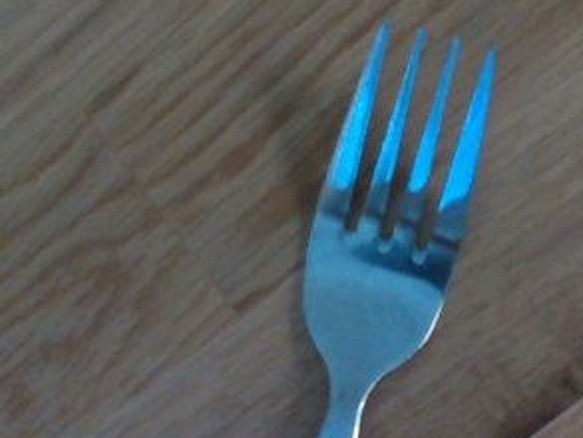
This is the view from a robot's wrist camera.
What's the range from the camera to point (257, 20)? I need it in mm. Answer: Approximately 237 millimetres.
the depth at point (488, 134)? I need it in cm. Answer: Depth: 23.3 centimetres.
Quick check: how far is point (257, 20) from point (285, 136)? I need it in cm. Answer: I'd say 2.4 centimetres.
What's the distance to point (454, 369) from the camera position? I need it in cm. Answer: Point (454, 369) sits about 22.6 centimetres away.
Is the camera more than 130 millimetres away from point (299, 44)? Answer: Yes.
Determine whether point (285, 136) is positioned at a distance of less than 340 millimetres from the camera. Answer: Yes.
